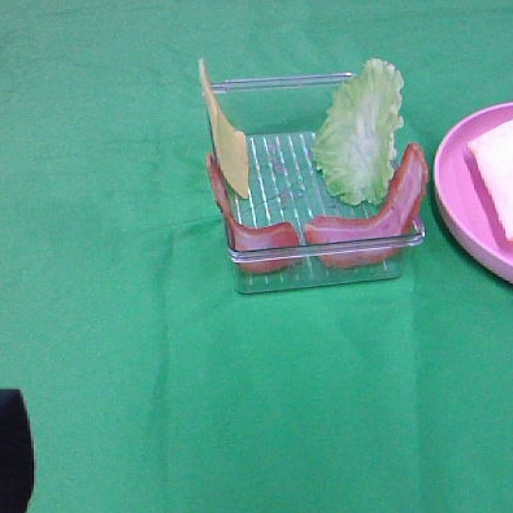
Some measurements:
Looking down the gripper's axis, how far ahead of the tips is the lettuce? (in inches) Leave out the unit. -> 15.4
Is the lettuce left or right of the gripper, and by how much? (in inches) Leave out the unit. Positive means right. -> 2.5
